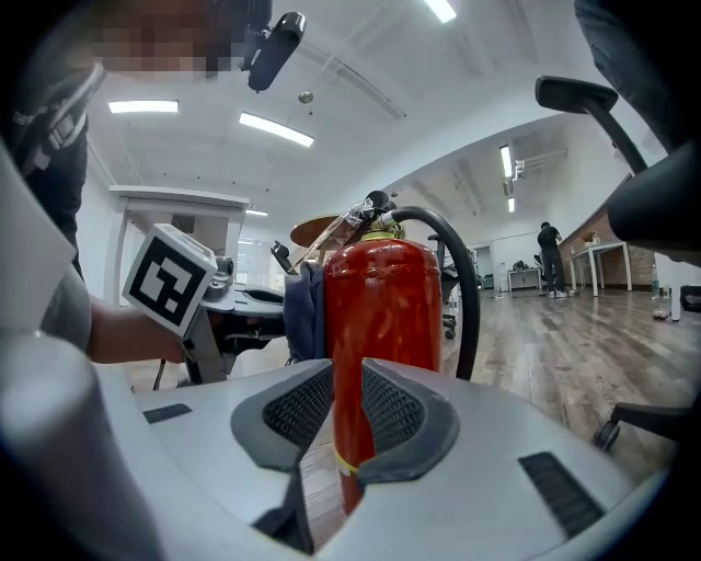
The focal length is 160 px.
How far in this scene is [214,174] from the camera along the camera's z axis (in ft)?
10.929

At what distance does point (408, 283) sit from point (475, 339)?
0.070 metres

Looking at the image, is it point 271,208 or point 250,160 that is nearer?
point 250,160

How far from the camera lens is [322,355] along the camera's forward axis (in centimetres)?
15.2

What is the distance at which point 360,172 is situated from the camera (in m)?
3.136

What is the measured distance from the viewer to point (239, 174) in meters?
3.597

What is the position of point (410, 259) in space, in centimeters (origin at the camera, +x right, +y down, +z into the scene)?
(5.0, -1.6, 12.9)

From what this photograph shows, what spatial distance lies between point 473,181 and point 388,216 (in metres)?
5.552

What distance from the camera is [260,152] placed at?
3.032 m

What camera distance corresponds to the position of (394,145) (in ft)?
7.962

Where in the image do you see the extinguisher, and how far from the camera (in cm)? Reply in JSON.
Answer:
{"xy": [383, 307], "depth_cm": 12.6}

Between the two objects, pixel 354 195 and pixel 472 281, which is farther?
pixel 354 195

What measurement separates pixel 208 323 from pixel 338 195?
412.9 cm

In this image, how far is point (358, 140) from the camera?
294.1 centimetres

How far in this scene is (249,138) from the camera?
2575mm

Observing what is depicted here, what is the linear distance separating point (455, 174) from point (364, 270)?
16.881ft

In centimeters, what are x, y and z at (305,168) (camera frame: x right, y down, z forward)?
(-110.9, -284.8, 373.3)

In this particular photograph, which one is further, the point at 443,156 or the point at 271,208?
the point at 271,208
